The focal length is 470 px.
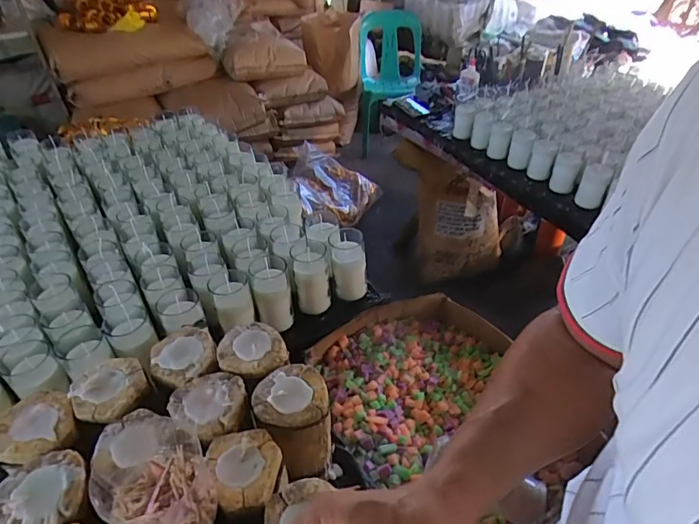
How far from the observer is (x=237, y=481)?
505 mm

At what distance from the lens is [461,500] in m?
0.316

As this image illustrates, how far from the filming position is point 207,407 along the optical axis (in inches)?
22.39

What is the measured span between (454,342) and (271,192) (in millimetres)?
491

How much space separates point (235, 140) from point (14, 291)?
596mm

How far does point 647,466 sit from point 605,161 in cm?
114.1

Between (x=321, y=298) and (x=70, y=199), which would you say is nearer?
(x=321, y=298)

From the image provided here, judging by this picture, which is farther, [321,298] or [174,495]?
[321,298]

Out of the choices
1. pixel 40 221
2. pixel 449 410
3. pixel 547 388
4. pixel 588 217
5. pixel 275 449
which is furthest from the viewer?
pixel 588 217

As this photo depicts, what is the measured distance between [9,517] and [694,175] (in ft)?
2.129

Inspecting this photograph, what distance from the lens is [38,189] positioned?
100.7 cm

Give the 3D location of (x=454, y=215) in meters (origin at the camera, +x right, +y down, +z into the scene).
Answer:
(0.415, -0.182, 1.839)

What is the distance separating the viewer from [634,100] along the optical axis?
1.499 m

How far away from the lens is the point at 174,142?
116.4 cm

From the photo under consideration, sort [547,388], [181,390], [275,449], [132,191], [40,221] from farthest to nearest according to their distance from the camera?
1. [132,191]
2. [40,221]
3. [181,390]
4. [275,449]
5. [547,388]

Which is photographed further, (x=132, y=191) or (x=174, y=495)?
(x=132, y=191)

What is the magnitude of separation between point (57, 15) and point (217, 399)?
2.153m

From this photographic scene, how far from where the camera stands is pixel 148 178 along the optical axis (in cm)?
105.4

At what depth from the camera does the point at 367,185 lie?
93.74 inches

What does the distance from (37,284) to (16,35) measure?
66.31 inches

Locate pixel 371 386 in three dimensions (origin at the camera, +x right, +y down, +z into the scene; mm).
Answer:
(39, 223, 837)

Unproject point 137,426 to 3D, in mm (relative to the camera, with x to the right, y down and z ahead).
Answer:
(-251, 196, 554)

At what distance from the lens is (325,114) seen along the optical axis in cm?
281.3
